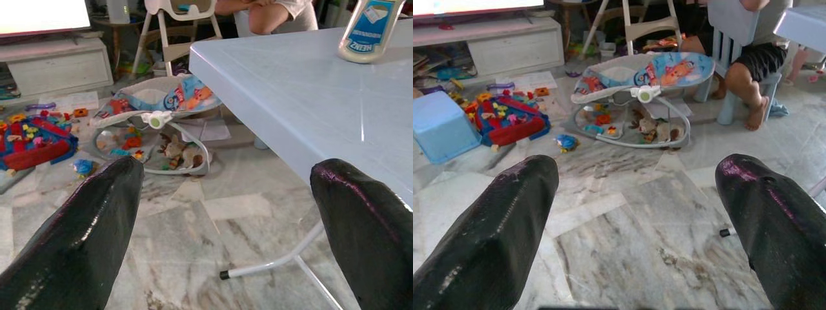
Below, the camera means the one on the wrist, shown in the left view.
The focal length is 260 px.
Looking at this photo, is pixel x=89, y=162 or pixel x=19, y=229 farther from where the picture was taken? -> From the camera's viewpoint, the farther of pixel x=89, y=162 and pixel x=19, y=229 is pixel x=89, y=162.
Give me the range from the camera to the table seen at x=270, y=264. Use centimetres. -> The range from the camera to the table seen at x=270, y=264 is 86.0 cm.
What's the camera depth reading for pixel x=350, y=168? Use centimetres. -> The estimated depth of pixel x=350, y=168 from the camera is 8.7 cm.
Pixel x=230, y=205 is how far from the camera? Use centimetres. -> The camera sees pixel x=230, y=205 at a depth of 109.9 cm.
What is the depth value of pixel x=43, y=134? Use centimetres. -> Looking through the camera, pixel x=43, y=134 is about 138.4 cm away.
